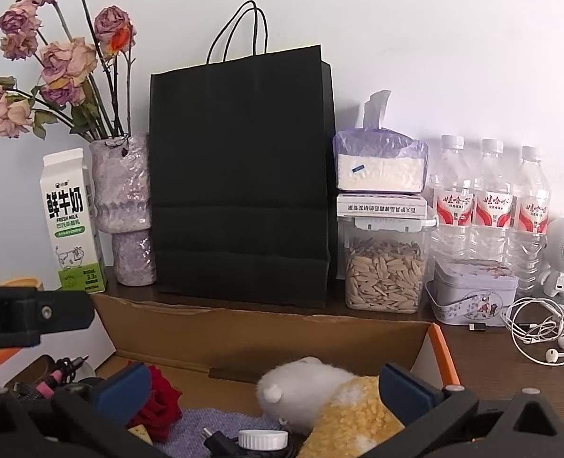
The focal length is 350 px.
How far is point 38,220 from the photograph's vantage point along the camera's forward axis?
0.71 m

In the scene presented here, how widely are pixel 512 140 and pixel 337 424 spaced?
472 mm

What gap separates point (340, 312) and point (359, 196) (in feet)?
0.49

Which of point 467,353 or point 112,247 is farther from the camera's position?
point 112,247

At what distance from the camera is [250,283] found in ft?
1.51

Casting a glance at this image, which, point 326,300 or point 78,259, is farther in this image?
point 78,259

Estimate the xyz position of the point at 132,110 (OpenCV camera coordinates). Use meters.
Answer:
(-0.264, -0.223, 0.572)

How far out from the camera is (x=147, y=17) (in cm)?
52.5

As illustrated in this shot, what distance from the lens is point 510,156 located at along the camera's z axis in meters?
0.42

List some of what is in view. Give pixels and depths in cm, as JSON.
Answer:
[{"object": "plush toy", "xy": [323, 397], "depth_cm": 20.3}, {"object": "cardboard box", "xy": [265, 339], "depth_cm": 27.9}]

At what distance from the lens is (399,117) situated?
470 mm

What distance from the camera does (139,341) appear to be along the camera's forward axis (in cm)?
31.4

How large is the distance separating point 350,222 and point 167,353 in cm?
24.3

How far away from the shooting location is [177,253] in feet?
1.59

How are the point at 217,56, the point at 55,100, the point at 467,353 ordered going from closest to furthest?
the point at 467,353, the point at 55,100, the point at 217,56

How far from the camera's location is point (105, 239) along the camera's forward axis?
542mm

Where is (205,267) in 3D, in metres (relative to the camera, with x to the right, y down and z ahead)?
(-0.106, 0.052, 0.476)

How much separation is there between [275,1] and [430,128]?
305 millimetres
